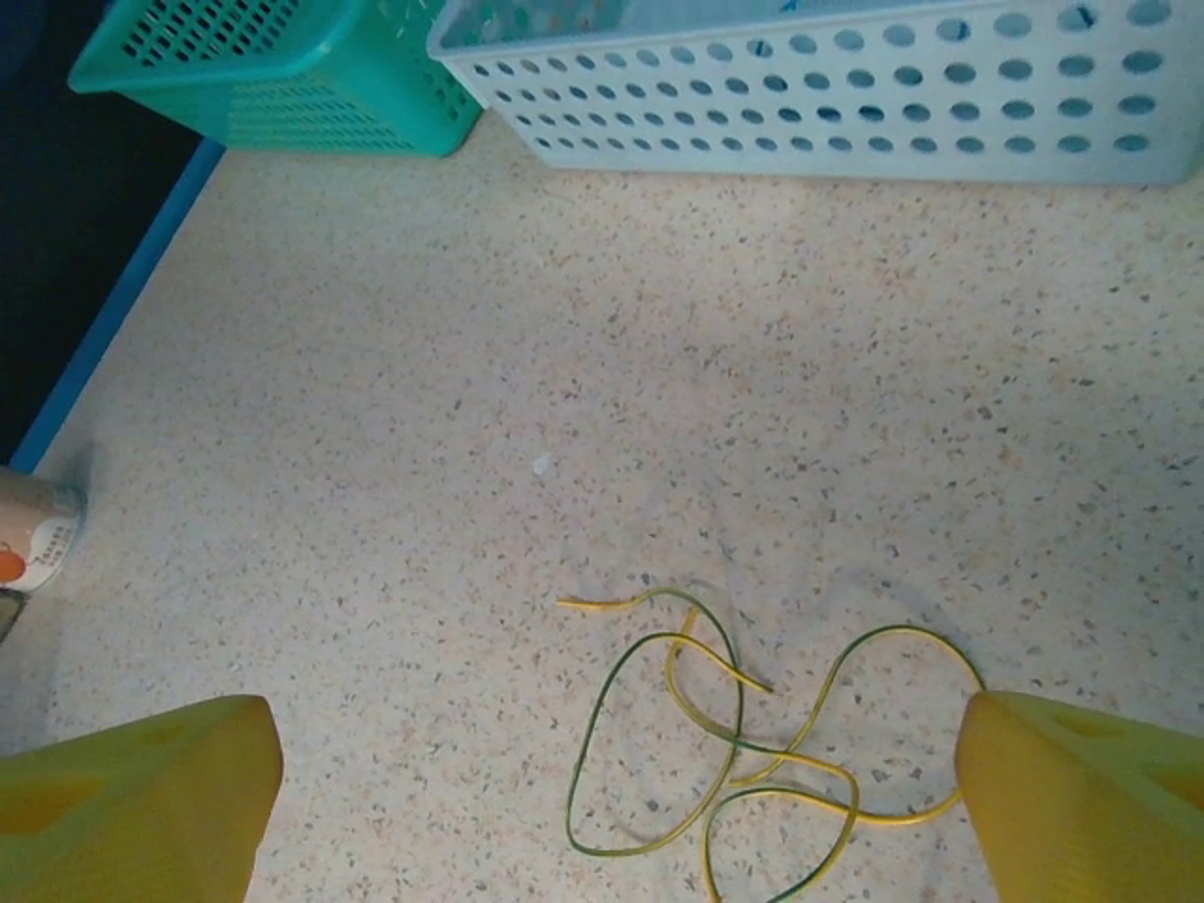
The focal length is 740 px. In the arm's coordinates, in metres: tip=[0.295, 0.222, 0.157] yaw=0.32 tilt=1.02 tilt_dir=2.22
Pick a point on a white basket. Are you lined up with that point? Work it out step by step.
White basket: pixel (879, 89)
Spot straight below the gripper: (856, 790)
Gap right in the image ≈ 0.051 m
Gap up in the image ≈ 0.197 m
Image right, in the arm's axes = (cos(yaw), sin(yaw)) = (cos(0.32), sin(0.32)) = (0.949, 0.315)
Image up, in the arm's axes = (-sin(yaw), cos(yaw)) = (-0.315, 0.949)
Move = gap right × image right + gap up × image up = 0.051 × (0.949, 0.315) + 0.197 × (-0.315, 0.949) = (-0.014, 0.203) m
Goal = tip + move = (0.295, 0.222) + (-0.014, 0.203) = (0.281, 0.425) m
Distance to move = √((-0.014)² + 0.203²) = 0.203 m
Lined up (within 0.02 m)? 0.203 ≥ 0.02, so no
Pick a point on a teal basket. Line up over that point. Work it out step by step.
Teal basket: pixel (332, 76)
Spot straight below the gripper: (856, 790)
Gap right in the image ≈ -0.173 m
Gap up in the image ≈ 0.310 m
Image right, in the arm's axes = (cos(yaw), sin(yaw)) = (cos(0.32), sin(0.32)) = (0.949, 0.315)
Image up, in the arm's axes = (-sin(yaw), cos(yaw)) = (-0.315, 0.949)
Move = gap right × image right + gap up × image up = -0.173 × (0.949, 0.315) + 0.310 × (-0.315, 0.949) = (-0.262, 0.240) m
Goal = tip + move = (0.295, 0.222) + (-0.262, 0.240) = (0.033, 0.462) m
Distance to move = √((-0.262)² + 0.240²) = 0.355 m
Lined up before moving (within 0.02 m)? 0.355 ≥ 0.02, so no
